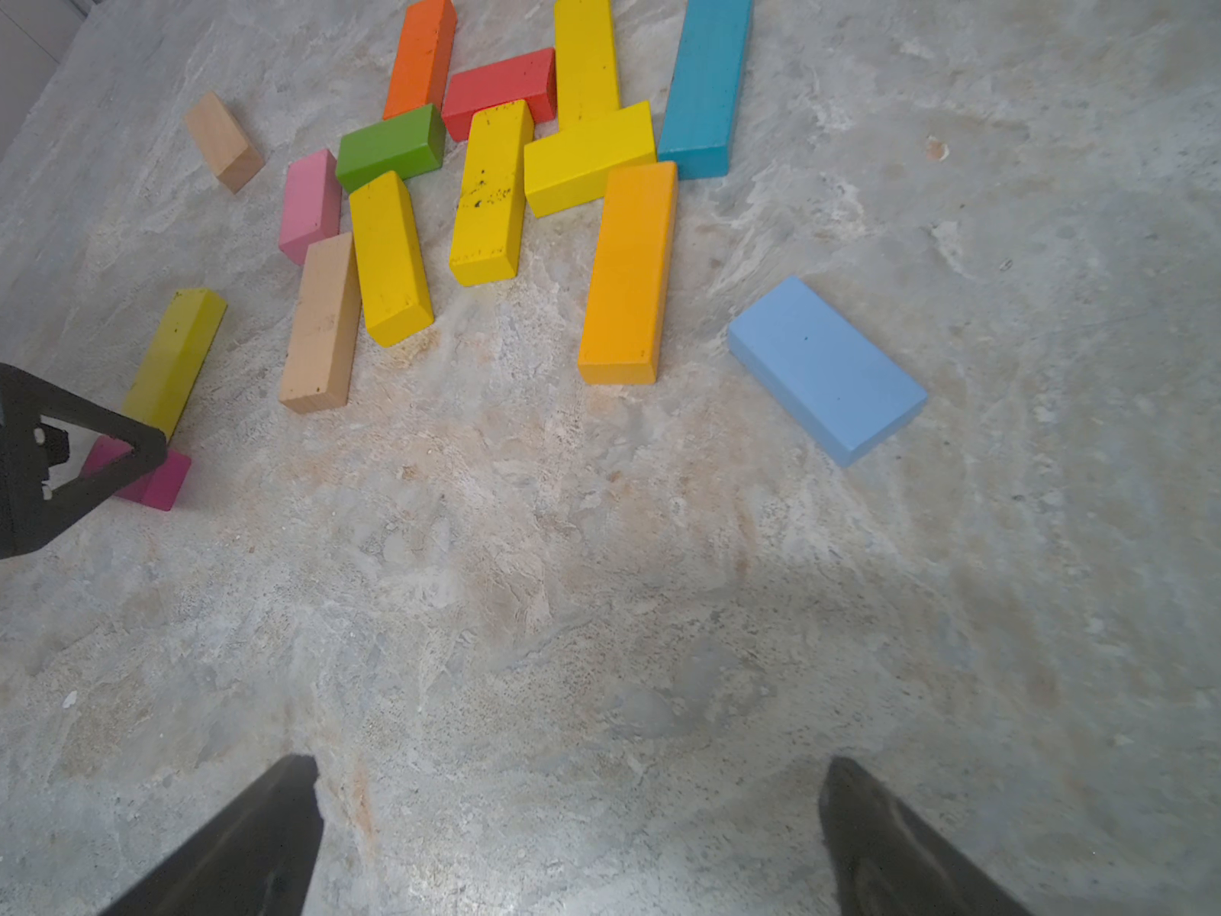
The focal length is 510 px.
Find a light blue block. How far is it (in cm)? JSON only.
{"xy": [826, 369], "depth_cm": 17.0}
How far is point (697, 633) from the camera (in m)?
0.172
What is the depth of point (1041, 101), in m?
0.190
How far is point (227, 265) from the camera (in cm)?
33.1
